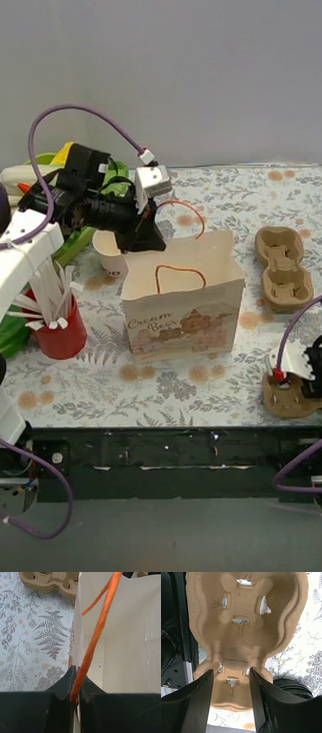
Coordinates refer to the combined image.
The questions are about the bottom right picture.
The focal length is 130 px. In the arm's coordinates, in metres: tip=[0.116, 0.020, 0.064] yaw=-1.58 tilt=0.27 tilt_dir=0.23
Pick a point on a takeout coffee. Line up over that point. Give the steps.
Takeout coffee: at (292, 687)
Going straight down, the gripper lands at: (232, 664)
Offset right in the image: about 0.090 m
Offset up in the image: about -0.054 m
Image right, in the arm's axes = (cos(yaw), sin(yaw)) = (cos(-1.58), sin(-1.58)) = (-0.009, -1.000)
Image up, in the arm's axes = (-sin(yaw), cos(yaw)) = (1.000, -0.009)
Move = offset right * image right + offset up * image up = 0.090 * (-0.009, -1.000) + (-0.054) * (1.000, -0.009) = (-0.055, -0.090) m
Target = tip + move = (0.116, 0.020) + (-0.055, -0.090) = (0.061, -0.070) m
Distance to move = sqrt((-0.055)^2 + (-0.090)^2) = 0.105 m
Lined up before moving (within 0.02 m)? 0.105 >= 0.02, so no
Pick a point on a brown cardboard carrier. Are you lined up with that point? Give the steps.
Brown cardboard carrier: at (245, 629)
Going straight down, the gripper lands at: (232, 664)
Offset right in the image: about 0.015 m
Offset up in the image: about 0.033 m
Image right, in the arm's axes = (cos(yaw), sin(yaw)) = (cos(-1.58), sin(-1.58)) = (-0.009, -1.000)
Image up, in the arm's axes = (-sin(yaw), cos(yaw)) = (1.000, -0.009)
Move = offset right * image right + offset up * image up = 0.015 * (-0.009, -1.000) + 0.033 * (1.000, -0.009) = (0.033, -0.015) m
Target = tip + move = (0.116, 0.020) + (0.033, -0.015) = (0.149, 0.005) m
Distance to move = sqrt(0.033^2 + (-0.015)^2) = 0.036 m
Lined up (within 0.02 m)? 0.036 >= 0.02, so no
